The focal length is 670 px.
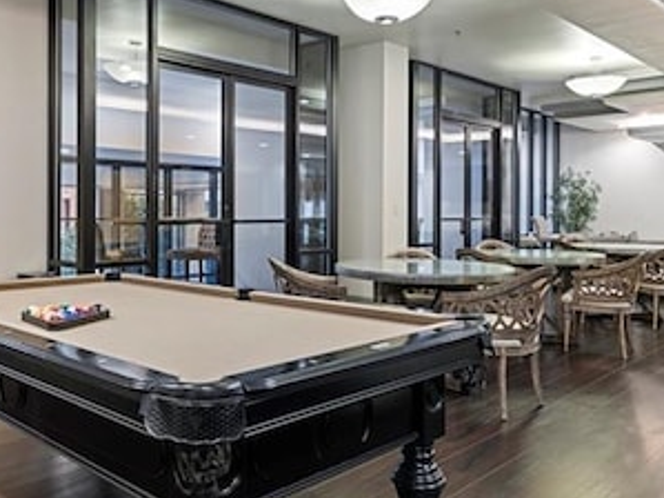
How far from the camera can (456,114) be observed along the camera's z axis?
9.19 metres

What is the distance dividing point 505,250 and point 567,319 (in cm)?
120

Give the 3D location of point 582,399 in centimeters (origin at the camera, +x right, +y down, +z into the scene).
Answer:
(157, 95, 453)

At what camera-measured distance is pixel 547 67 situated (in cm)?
879

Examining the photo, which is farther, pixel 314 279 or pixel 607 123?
pixel 607 123

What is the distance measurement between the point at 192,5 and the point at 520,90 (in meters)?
6.25

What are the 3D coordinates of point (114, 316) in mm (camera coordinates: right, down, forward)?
(-844, 259, 2503)

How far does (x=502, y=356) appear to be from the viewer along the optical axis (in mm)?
4056

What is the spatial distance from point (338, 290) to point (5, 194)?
294 cm

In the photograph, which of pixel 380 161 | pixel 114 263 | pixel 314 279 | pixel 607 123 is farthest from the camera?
pixel 607 123

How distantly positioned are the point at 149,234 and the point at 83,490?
2.86 metres

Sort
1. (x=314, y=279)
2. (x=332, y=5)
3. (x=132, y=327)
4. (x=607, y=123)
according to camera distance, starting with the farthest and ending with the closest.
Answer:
(x=607, y=123)
(x=332, y=5)
(x=314, y=279)
(x=132, y=327)

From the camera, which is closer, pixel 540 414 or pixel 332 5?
pixel 540 414

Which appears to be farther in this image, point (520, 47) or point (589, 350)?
point (520, 47)

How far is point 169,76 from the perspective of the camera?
5589 millimetres

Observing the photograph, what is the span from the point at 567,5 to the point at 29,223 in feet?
14.8

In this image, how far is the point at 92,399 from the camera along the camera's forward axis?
169 centimetres

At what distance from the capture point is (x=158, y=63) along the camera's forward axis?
17.7ft

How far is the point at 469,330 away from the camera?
2287mm

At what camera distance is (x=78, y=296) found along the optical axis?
3022 mm

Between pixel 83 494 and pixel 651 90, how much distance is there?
9.30 meters

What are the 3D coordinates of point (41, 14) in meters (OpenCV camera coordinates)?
(-2.38, -1.91, 5.14)

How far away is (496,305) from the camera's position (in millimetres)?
4231
